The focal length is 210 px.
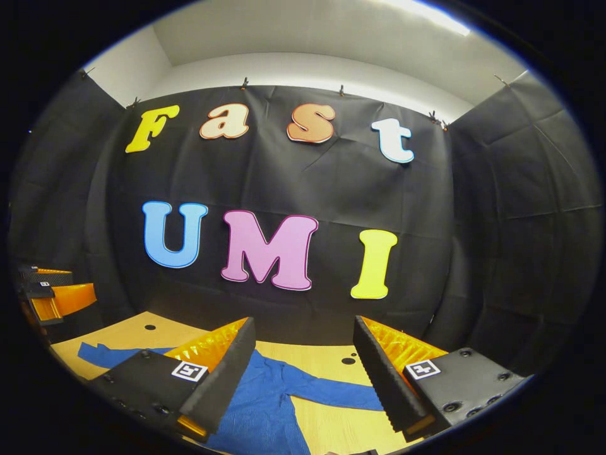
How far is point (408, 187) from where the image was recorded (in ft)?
2.656

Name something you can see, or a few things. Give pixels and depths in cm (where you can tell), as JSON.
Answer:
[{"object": "wooden table", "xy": [332, 360], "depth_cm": 62.3}, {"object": "shirt", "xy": [257, 411]}]

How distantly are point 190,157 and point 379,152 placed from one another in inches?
33.39

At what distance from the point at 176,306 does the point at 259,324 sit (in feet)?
1.287

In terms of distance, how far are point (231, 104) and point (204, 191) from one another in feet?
1.823

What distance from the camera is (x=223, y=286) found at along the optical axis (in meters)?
0.721

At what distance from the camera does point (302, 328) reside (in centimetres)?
73.0

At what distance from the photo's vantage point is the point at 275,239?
0.722 meters

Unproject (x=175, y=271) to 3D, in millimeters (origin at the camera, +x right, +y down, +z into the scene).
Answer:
(-534, 205, 713)

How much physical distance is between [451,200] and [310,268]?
0.807 meters

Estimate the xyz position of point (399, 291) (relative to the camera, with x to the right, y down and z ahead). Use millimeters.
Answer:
(407, 299, 743)

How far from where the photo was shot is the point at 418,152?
2.813ft

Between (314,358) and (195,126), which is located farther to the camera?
(195,126)

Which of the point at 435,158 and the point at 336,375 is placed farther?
the point at 435,158

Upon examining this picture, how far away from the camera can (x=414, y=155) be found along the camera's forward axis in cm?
85.1

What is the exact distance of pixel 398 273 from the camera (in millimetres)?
752

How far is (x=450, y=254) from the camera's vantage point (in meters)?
0.771
